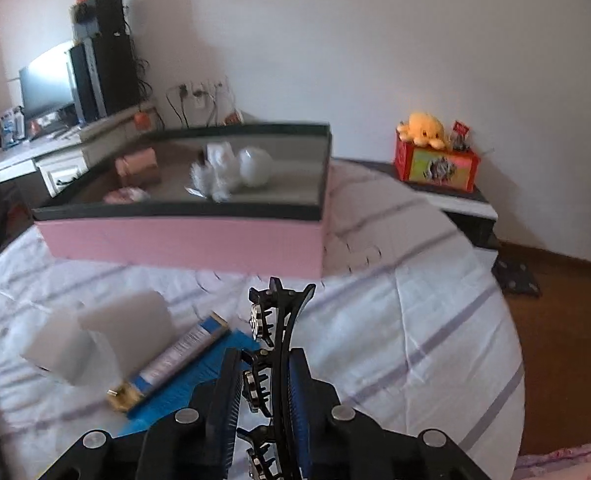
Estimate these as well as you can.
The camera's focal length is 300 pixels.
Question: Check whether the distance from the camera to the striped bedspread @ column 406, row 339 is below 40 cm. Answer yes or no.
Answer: Yes.

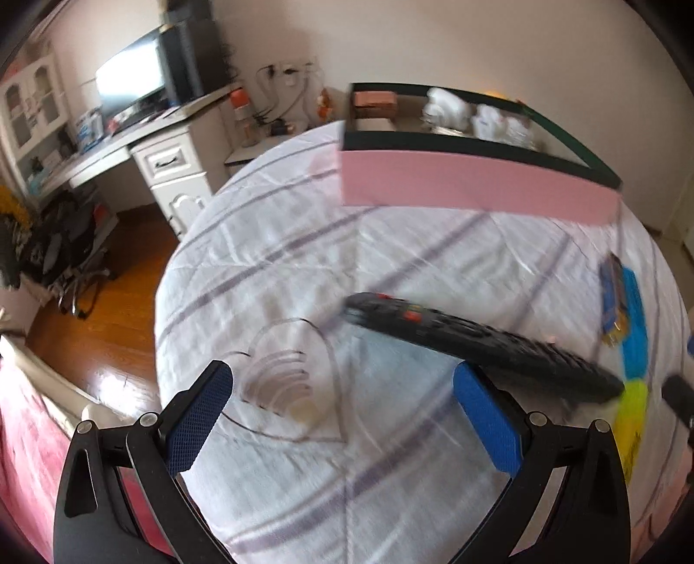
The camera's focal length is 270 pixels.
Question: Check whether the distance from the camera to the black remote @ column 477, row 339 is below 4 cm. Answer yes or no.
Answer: No.

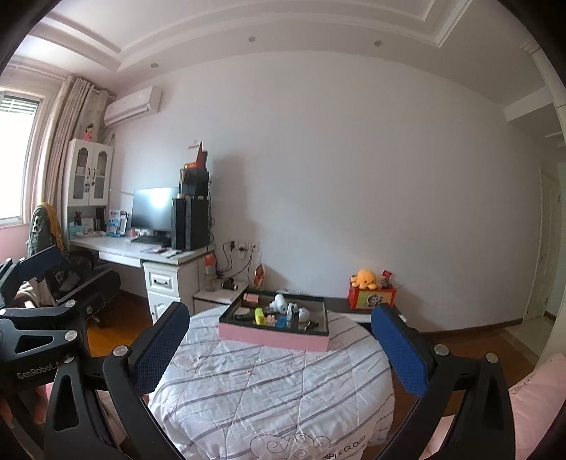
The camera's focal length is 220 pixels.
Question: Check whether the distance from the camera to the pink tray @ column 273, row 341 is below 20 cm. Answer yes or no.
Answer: No.

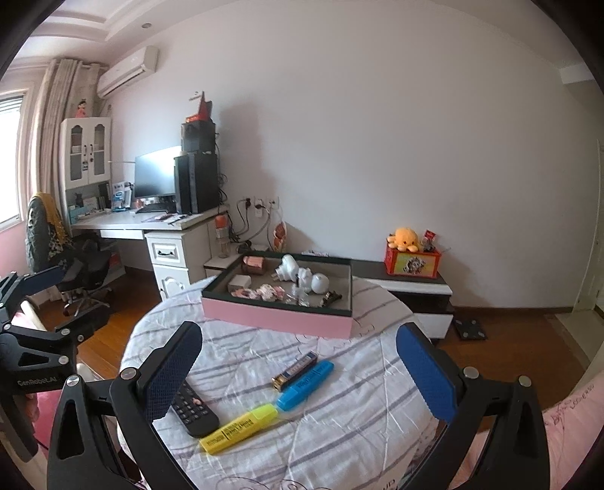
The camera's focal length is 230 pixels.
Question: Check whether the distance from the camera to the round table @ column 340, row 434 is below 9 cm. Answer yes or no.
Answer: No.

